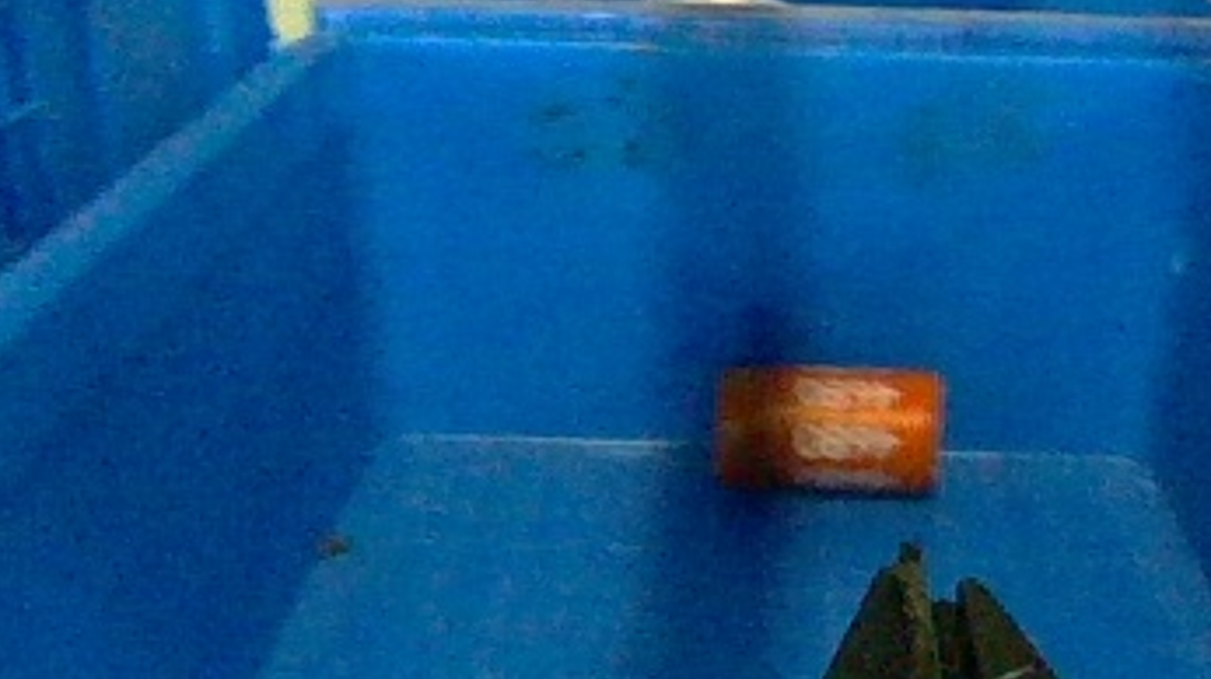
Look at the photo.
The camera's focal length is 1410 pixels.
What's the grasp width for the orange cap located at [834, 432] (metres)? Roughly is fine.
Close to 0.04 m.
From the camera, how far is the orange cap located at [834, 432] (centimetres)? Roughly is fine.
48 cm or so.
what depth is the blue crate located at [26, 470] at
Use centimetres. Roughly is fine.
The camera is 28 cm from the blue crate located at [26, 470].
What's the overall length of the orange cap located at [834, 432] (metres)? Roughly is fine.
I make the orange cap located at [834, 432] about 0.08 m.
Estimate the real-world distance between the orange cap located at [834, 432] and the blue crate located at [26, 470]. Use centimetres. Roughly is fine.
I get 27 cm.
